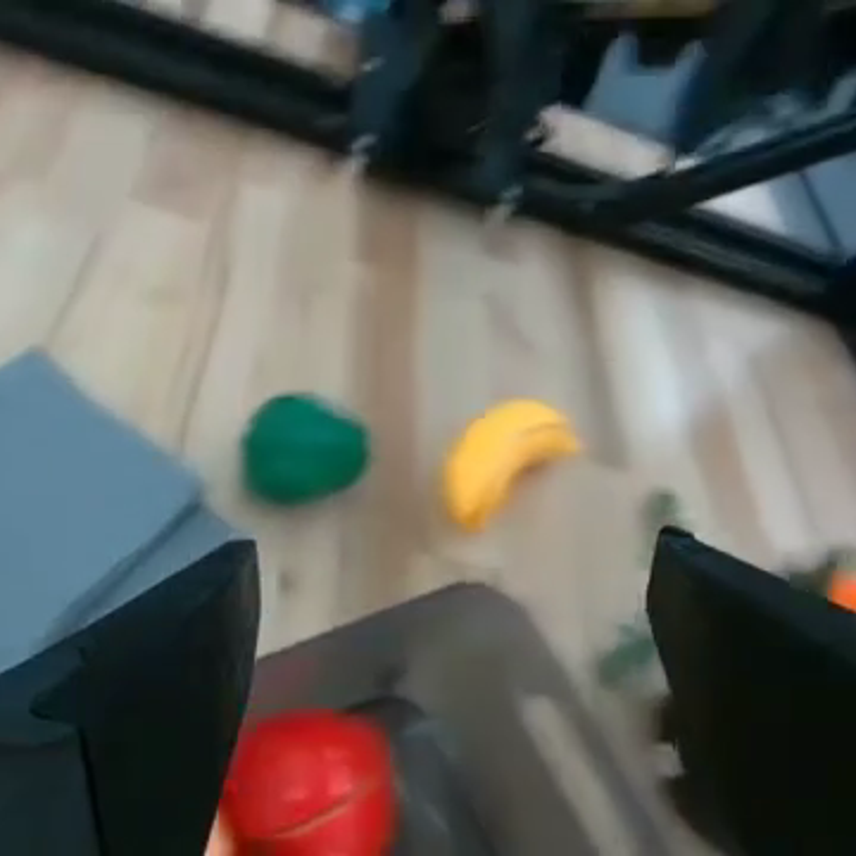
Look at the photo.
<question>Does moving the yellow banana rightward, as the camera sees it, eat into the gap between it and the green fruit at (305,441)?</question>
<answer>no</answer>
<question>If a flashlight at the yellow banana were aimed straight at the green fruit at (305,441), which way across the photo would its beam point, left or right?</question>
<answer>left</answer>
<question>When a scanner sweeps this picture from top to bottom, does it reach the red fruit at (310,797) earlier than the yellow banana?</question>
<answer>no</answer>
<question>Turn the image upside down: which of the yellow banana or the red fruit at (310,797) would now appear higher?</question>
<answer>the red fruit</answer>
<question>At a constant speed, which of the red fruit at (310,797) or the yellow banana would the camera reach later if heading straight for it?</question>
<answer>the yellow banana</answer>
